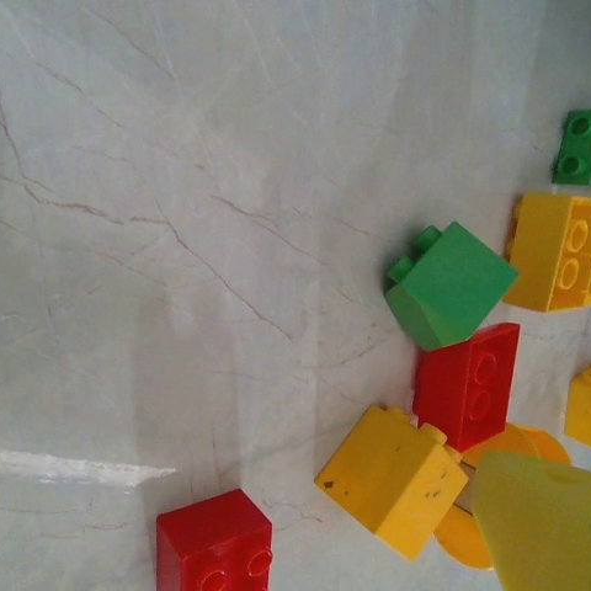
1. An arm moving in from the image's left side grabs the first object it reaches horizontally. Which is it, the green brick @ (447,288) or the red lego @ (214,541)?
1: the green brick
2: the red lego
2
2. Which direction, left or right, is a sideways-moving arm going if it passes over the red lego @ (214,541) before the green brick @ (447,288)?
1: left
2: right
2
